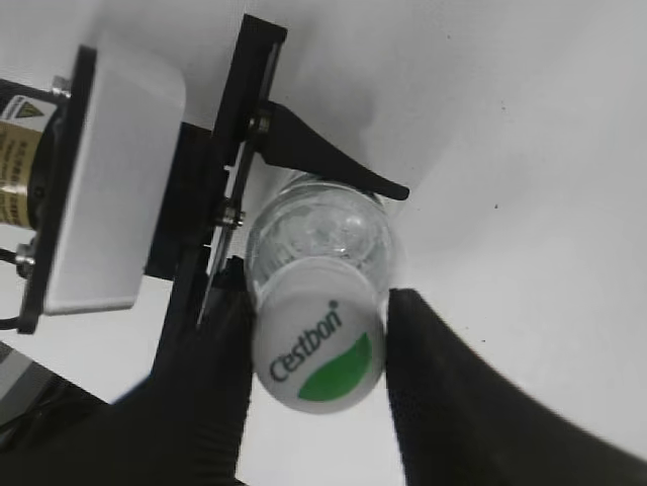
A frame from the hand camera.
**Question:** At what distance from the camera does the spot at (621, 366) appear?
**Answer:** 29.8 cm

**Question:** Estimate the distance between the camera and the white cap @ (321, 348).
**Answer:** 10.9 cm

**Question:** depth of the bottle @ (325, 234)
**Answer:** 16.8 cm

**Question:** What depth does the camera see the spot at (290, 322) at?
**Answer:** 10.9 cm

